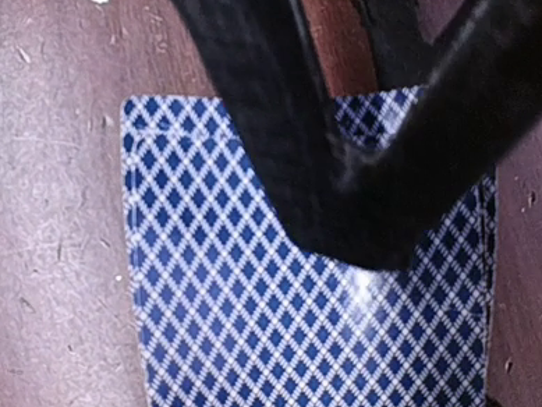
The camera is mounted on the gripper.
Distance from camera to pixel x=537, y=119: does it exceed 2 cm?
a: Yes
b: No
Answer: a
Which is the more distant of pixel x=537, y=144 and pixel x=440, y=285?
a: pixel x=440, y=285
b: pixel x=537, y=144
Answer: b
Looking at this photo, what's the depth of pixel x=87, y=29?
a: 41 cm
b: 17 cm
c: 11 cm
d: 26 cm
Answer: c
